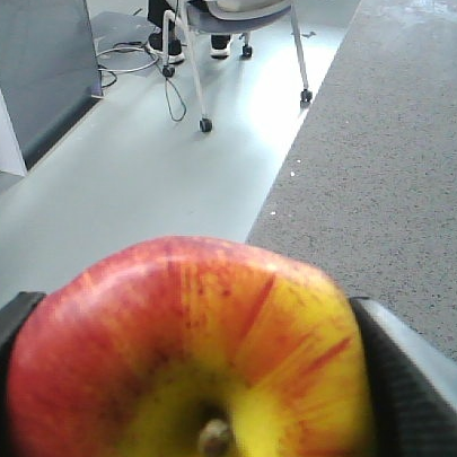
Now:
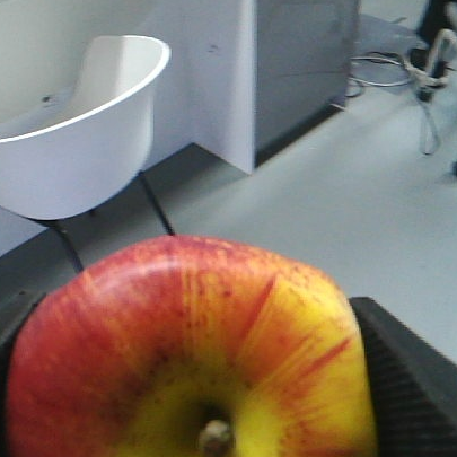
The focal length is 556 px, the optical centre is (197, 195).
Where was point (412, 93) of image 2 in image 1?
[158, 72]
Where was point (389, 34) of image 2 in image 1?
[132, 25]
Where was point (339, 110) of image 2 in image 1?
[98, 99]
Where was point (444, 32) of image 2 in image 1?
[166, 13]
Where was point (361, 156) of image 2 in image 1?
[125, 134]
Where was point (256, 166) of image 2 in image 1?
[29, 167]
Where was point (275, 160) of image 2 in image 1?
[48, 157]
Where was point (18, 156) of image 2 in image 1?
out of view
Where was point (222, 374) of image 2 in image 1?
moved
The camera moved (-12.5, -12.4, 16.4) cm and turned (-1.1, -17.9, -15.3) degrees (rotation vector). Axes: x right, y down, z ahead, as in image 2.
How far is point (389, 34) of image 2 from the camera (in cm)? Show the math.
Match in image 1: (132, 25)
Lens distortion: small
With the camera's turn undone = (132, 25) rotated by (1.1, 17.9, 15.3) degrees = (356, 21)
Parallax in x = 356 - 389 = -33 px
Pixels from centre = 356 - 197 = 159 px
Depth = (focal length · move right - pixels from centre · move ahead) / parallax = (556 · (-12.5) - 159 · 16.4) / (-33) = (-6950 - 2607.6) / (-33) = -9557.6 / (-33) = 289.6 cm
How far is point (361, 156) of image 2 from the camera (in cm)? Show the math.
Match in image 1: (125, 134)
Lens distortion: small
With the camera's turn undone = (125, 134) rotated by (1.1, 17.9, 15.3) degrees = (319, 129)
Parallax in x = 319 - 361 = -42 px
Pixels from centre = 319 - 197 = 122 px
Depth = (focal length · move right - pixels from centre · move ahead) / parallax = (556 · (-12.5) - 122 · 16.4) / (-42) = (-6950 - 2000.8) / (-42) = -8950.8 / (-42) = 213.1 cm
